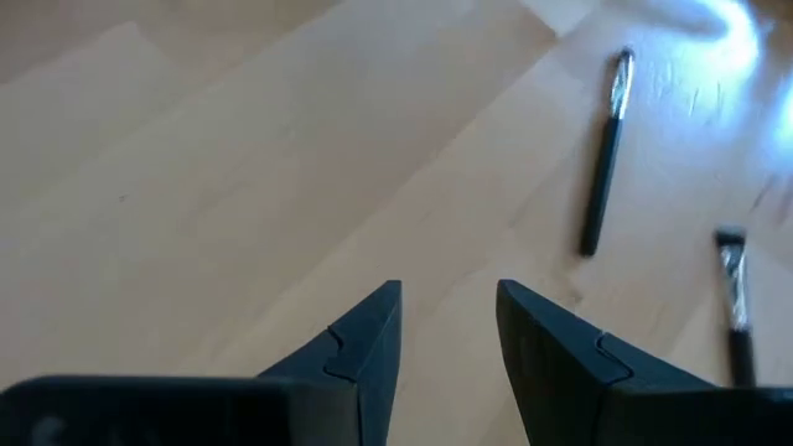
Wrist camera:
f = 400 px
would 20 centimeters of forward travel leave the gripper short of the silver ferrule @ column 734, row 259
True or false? False.
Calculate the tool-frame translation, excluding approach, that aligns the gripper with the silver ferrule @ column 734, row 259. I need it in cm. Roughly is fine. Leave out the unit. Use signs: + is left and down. -17, 4
